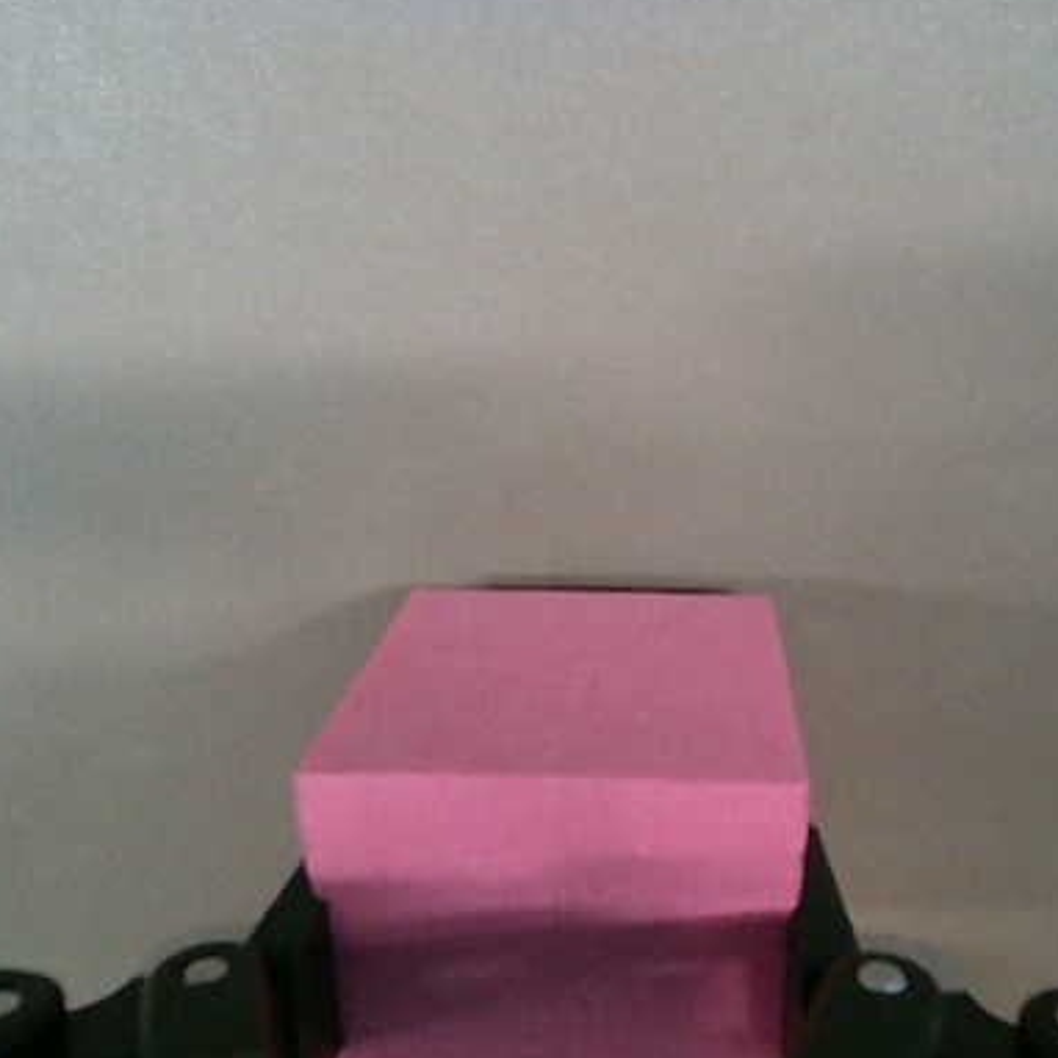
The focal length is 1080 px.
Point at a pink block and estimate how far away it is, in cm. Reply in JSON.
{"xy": [555, 787], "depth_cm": 12.3}
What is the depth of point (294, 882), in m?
0.136
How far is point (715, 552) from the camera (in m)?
0.187
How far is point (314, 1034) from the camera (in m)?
0.128
